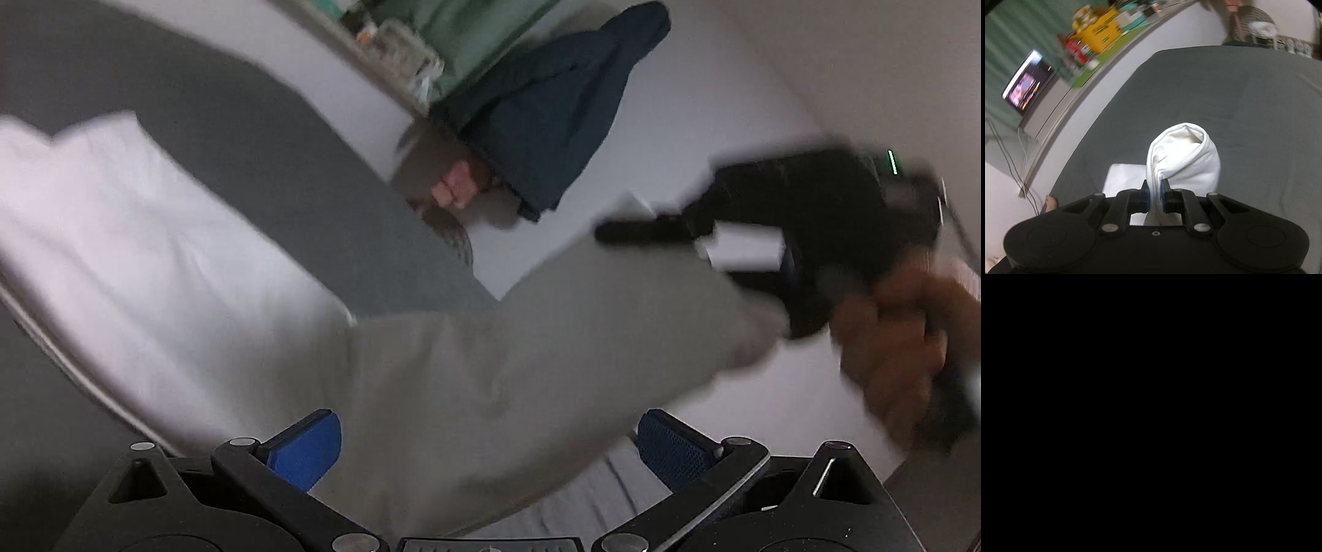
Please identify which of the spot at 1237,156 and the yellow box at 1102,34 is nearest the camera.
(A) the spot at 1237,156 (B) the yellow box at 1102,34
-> A
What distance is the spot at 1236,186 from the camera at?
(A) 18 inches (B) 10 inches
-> B
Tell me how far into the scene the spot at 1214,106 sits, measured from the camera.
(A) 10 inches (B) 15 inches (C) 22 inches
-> B
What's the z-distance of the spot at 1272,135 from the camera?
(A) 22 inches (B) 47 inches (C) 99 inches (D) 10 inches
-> D
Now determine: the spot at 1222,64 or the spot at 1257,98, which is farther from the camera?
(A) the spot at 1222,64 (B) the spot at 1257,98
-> A
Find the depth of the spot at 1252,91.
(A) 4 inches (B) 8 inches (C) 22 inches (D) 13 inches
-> D
